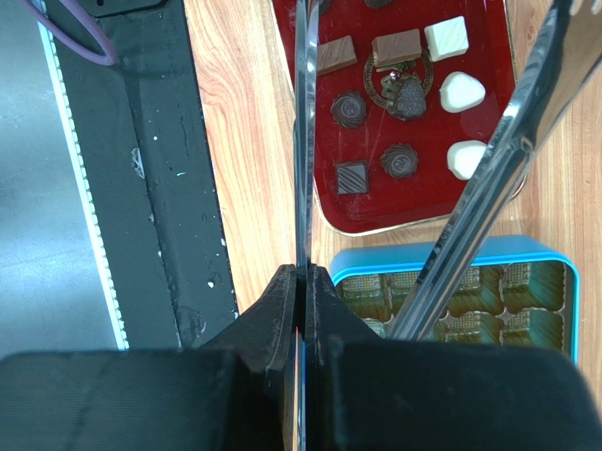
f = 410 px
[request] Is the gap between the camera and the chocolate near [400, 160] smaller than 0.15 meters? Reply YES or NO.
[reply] NO
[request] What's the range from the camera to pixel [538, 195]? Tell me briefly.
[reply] Roughly 0.335 meters.
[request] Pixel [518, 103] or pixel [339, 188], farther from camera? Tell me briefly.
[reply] The more distant is pixel [339, 188].
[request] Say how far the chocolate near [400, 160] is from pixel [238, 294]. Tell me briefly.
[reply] 0.191 meters
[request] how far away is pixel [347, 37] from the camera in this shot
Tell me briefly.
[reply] Looks like 0.307 meters.
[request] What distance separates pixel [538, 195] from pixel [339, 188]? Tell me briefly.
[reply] Estimated: 0.166 meters.
